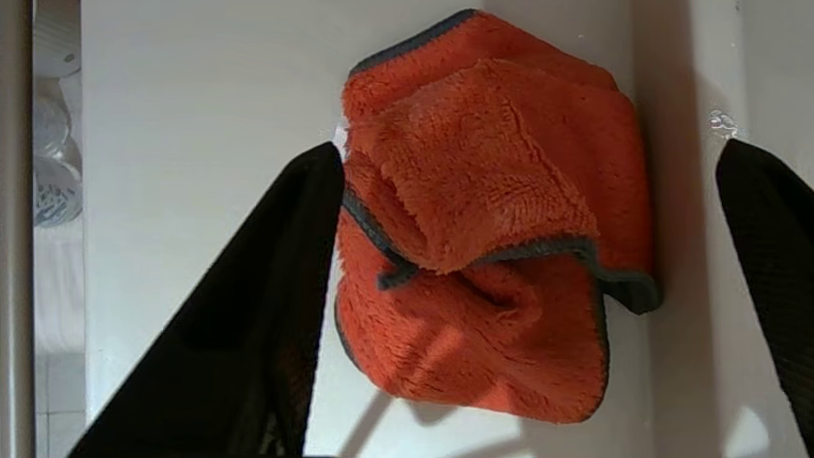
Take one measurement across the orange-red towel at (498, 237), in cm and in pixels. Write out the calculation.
Real size ≈ 13.3 cm
Opposite edges: (492, 408), (506, 22)
Apparent size = √((506 - 492)² + (408 - 22)²) = 386 px
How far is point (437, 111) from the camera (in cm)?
18.1
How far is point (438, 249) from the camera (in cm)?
16.8
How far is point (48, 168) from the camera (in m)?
0.608
